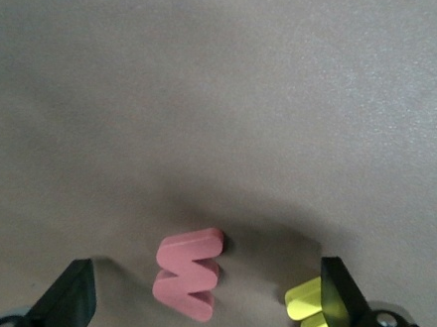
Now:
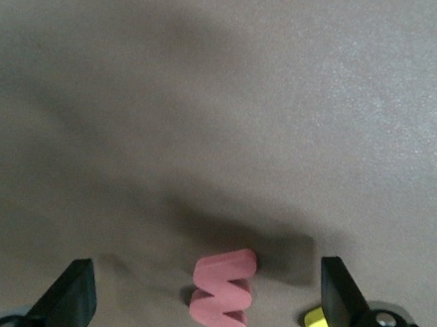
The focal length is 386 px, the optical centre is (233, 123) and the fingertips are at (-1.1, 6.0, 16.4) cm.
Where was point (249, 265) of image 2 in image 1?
[215, 244]
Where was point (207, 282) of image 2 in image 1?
[170, 261]
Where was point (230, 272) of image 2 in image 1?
[195, 251]
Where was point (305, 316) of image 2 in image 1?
[279, 298]
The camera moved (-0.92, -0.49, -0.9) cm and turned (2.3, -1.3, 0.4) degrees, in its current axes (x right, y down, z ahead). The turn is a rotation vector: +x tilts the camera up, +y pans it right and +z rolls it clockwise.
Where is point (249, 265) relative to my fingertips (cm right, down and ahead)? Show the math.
Same point in image 1: (215, 244)
Lens distortion: small
With the camera's turn undone = (215, 244) rotated by (-2.3, 1.3, -0.4) degrees = (224, 261)
Shift in x = 224 - 249 = -25 px
Pixels from centre = 224 - 233 = -9 px
Depth = (focal length · move right - pixels from centre · move ahead) / shift = (386 · (-0.92) - (-9) · (-0.9)) / (-25) = (-355.12 - 8.1) / (-25) = -363.22 / (-25) = 14.5 cm
Right of the camera = (x - centre x) · depth / focal length = (249 - 233) · 14.5 / 386 = 0.6 cm
Down from the camera = (y - centre y) · depth / focal length = (265 - 123) · 14.5 / 386 = 5.3 cm
Offset = (right, down, depth) - fingertips = (0.6, 5.3, 14.5) - (-1.1, 6.0, 16.4) = (1.7, -0.7, -1.9) cm
Would closing now pinch that exact spot? yes
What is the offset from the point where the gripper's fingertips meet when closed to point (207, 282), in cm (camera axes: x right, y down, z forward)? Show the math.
Same point in image 1: (170, 261)
Lens distortion: small
With the camera's turn undone = (170, 261) rotated by (-2.3, 1.3, -0.4) degrees = (179, 279)
Shift in x = 179 - 207 = -28 px
Pixels from centre = 179 - 233 = -54 px
Depth = (focal length · move right - pixels from centre · move ahead) / shift = (386 · (-0.92) - (-54) · (-0.9)) / (-28) = (-355.12 - 48.6) / (-28) = -403.72 / (-28) = 14.4 cm
Right of the camera = (x - centre x) · depth / focal length = (207 - 233) · 14.4 / 386 = -1.0 cm
Down from the camera = (y - centre y) · depth / focal length = (282 - 123) · 14.4 / 386 = 5.9 cm
Offset = (right, down, depth) - fingertips = (-1.0, 5.9, 14.4) - (-1.1, 6.0, 16.4) = (0.1, -0.1, -2.0) cm
Would closing now pinch that exact spot? yes
